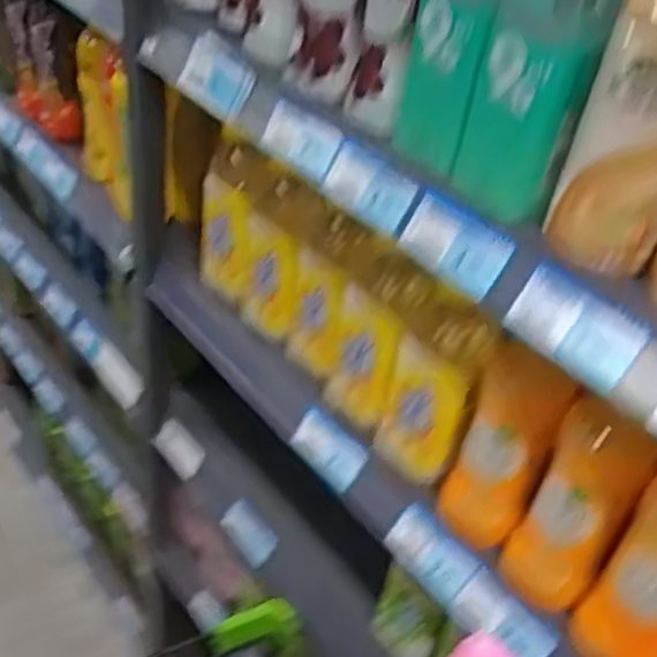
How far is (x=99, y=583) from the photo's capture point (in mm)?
1814

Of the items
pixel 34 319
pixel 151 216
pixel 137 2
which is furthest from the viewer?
pixel 34 319

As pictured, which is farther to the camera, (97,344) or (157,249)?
(97,344)

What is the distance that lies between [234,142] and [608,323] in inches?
15.91

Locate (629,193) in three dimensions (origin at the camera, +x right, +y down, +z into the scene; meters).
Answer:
(0.165, -0.075, 0.495)

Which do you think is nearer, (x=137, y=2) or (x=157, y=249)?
(x=137, y=2)

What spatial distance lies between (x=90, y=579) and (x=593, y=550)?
1449 millimetres

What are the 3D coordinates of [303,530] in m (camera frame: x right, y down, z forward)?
(-0.038, 0.276, 1.163)

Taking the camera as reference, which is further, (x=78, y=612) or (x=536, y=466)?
(x=78, y=612)

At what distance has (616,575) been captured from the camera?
611 millimetres

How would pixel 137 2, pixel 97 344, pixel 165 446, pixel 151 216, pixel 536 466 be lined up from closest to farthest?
pixel 536 466 < pixel 137 2 < pixel 151 216 < pixel 165 446 < pixel 97 344

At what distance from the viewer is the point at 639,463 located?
0.579 metres

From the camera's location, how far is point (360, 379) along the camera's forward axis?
747 mm

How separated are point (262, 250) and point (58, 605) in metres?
1.180

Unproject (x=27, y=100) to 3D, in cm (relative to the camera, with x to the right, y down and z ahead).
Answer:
(-41.8, -31.4, 113.9)

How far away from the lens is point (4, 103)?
120.2 cm

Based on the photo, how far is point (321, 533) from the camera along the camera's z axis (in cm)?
114.6

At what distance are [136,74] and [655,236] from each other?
1.757 ft

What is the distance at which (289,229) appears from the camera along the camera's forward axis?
781 mm

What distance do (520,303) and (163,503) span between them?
87.2 centimetres

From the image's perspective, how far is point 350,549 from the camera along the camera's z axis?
1129mm

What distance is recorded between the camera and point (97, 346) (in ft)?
4.045

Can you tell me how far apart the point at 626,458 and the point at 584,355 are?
11.2 cm
